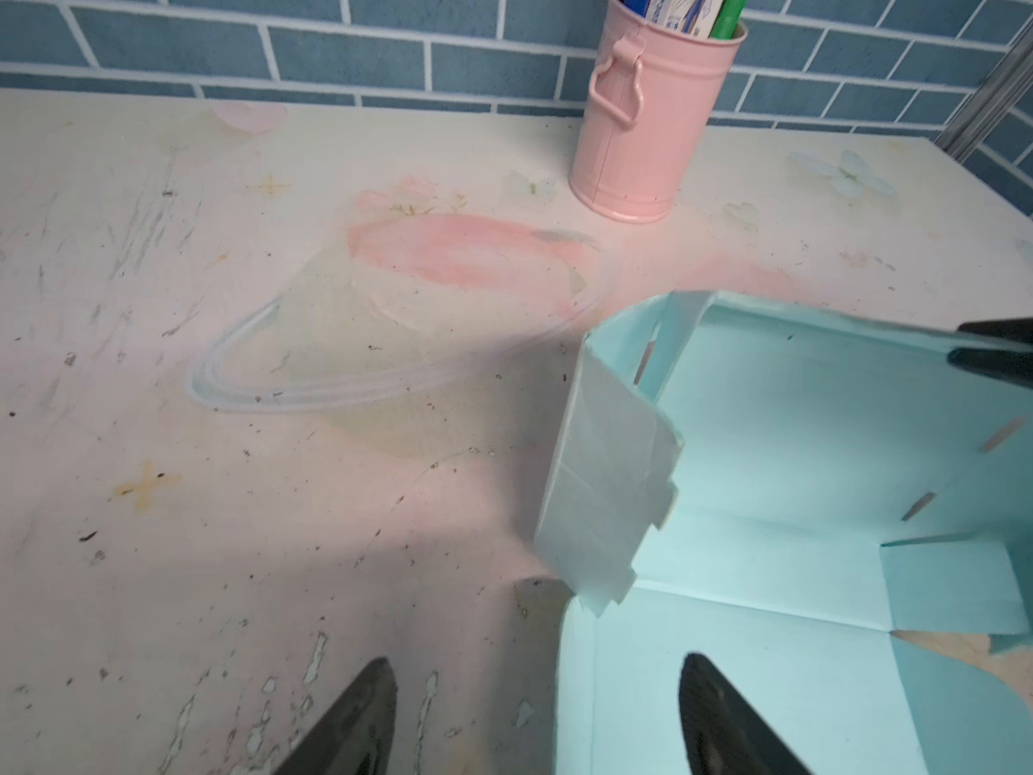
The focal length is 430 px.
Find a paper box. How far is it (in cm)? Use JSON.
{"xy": [806, 491], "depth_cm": 19.8}
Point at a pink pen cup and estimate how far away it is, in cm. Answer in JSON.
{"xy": [660, 71], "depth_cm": 28.2}
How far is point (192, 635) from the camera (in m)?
0.17
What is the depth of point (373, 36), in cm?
37.0
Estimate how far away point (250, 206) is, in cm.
30.2
